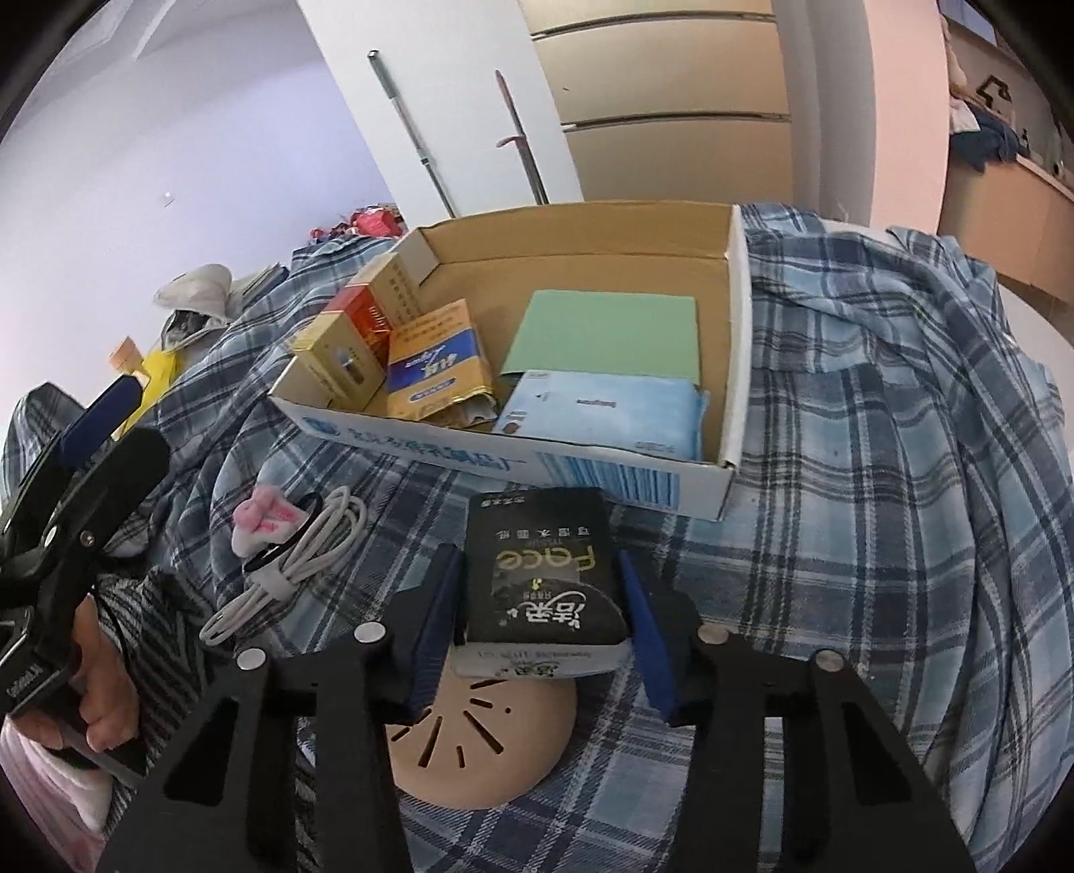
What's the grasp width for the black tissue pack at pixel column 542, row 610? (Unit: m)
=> 0.040 m
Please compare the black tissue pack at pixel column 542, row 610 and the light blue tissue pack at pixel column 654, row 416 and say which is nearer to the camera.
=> The black tissue pack
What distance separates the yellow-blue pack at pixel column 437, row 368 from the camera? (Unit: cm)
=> 20.6 cm
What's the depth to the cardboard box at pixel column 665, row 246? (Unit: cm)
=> 23.4 cm
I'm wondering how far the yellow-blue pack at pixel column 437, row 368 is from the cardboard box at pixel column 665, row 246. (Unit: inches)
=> 6.4 in
